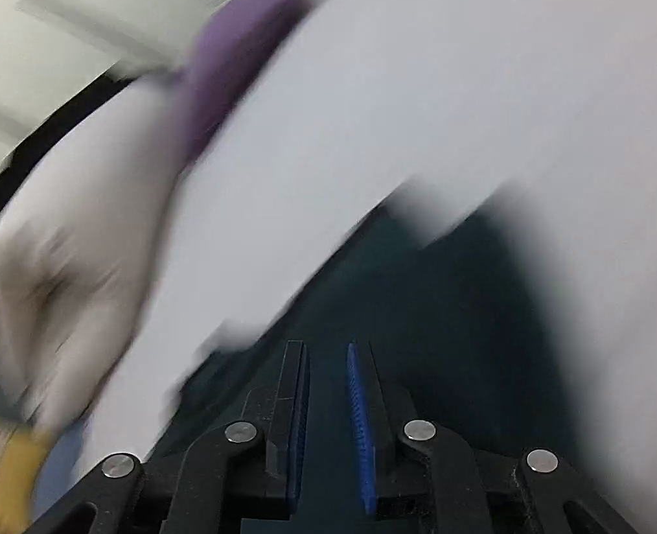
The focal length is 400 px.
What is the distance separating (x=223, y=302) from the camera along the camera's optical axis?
374mm

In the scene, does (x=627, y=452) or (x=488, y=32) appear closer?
(x=627, y=452)

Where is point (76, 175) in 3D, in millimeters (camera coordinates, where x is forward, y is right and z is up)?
(608, -452, 165)

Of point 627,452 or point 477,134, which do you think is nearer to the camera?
point 627,452

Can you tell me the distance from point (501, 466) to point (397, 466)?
0.022 m

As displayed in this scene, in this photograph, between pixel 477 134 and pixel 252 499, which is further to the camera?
pixel 477 134

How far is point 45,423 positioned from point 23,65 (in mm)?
2196

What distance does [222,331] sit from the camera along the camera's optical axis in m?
0.353

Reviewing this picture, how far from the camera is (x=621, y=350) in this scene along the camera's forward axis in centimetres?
10.1

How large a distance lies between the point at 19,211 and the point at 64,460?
70.7 centimetres

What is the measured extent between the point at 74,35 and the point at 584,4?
2.626 meters

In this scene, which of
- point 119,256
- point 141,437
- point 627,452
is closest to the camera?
point 627,452

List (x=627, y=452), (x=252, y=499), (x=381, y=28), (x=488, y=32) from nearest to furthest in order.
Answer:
(x=252, y=499)
(x=627, y=452)
(x=488, y=32)
(x=381, y=28)

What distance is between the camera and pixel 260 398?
0.100 meters

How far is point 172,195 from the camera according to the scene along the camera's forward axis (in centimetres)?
81.1

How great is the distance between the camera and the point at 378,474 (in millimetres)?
71

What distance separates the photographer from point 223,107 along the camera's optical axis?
67.6 cm

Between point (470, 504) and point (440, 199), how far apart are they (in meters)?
0.157

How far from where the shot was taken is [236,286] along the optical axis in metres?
0.363

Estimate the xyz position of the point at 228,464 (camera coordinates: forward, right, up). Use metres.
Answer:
(0.069, -0.019, -0.038)

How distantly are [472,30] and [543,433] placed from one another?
0.760ft

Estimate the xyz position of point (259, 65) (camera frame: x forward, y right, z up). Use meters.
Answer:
(0.623, -0.118, 0.347)

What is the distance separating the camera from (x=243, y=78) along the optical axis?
63.6cm
